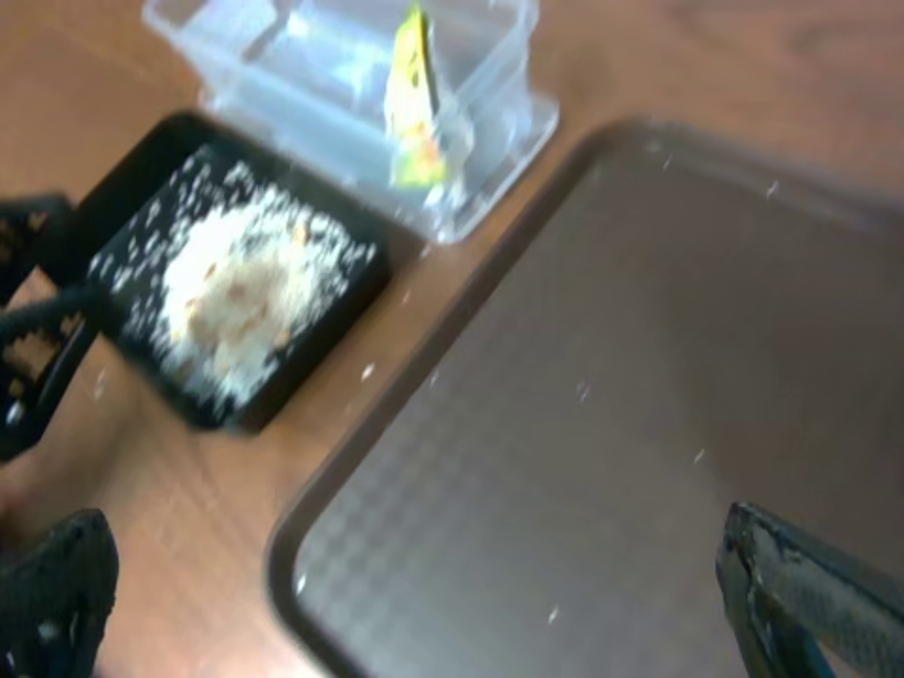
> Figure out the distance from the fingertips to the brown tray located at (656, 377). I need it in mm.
About 299 mm straight-line.
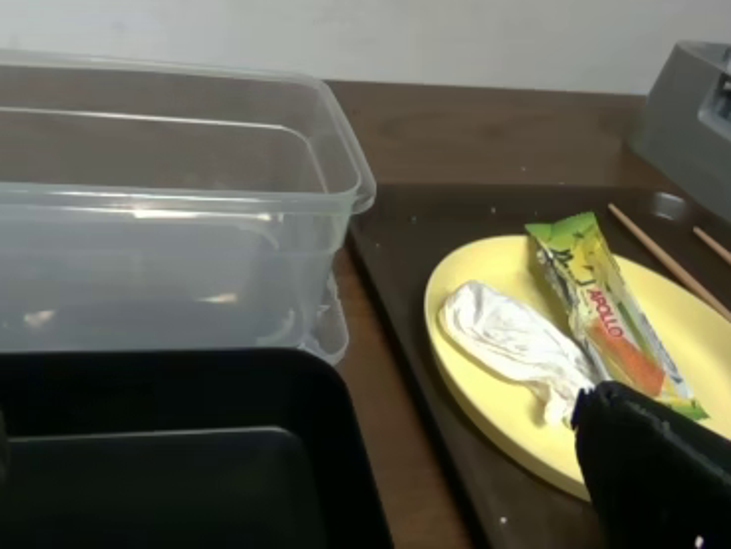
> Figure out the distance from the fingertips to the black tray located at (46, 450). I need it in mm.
About 204 mm straight-line.
